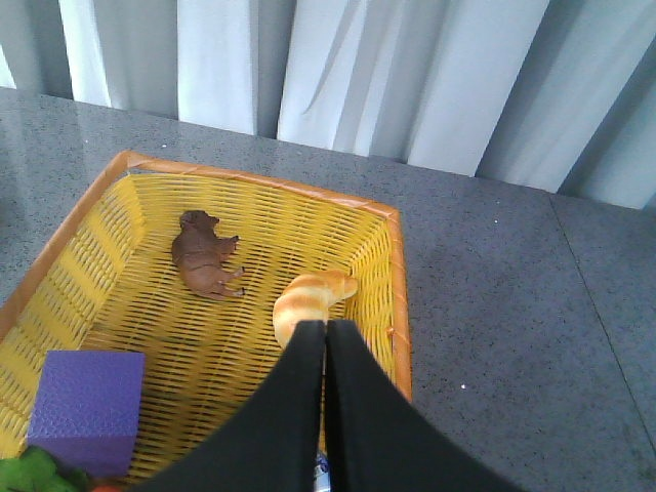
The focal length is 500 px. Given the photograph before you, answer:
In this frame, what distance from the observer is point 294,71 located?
2.004ft

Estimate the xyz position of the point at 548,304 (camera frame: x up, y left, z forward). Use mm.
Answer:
(-78, -247, 559)

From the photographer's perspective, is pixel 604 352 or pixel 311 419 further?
pixel 604 352

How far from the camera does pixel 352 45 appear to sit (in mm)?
575

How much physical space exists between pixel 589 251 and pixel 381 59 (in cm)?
35.5

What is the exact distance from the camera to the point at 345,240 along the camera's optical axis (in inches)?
20.87

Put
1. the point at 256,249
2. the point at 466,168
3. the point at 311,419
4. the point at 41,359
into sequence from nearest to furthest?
the point at 311,419, the point at 41,359, the point at 256,249, the point at 466,168

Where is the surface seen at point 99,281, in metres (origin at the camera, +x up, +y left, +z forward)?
(-0.041, 0.193, 0.436)

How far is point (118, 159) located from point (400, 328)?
0.31 m

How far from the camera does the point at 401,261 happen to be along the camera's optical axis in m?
0.47

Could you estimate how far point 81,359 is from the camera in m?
0.33

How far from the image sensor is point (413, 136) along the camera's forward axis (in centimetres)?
68.1

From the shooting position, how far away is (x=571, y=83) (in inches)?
23.83

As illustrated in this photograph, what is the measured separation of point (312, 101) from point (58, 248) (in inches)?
14.00

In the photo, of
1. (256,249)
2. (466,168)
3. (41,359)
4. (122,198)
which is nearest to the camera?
(41,359)

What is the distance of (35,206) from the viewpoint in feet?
1.73

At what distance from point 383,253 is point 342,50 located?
25.1 cm

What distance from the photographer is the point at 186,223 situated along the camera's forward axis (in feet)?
1.58

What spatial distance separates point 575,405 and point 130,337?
0.40m

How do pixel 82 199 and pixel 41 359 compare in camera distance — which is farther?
pixel 82 199

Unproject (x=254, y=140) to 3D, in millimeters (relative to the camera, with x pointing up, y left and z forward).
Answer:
(124, 93, 672)

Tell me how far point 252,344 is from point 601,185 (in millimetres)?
563

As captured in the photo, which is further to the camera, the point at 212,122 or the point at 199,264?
the point at 212,122
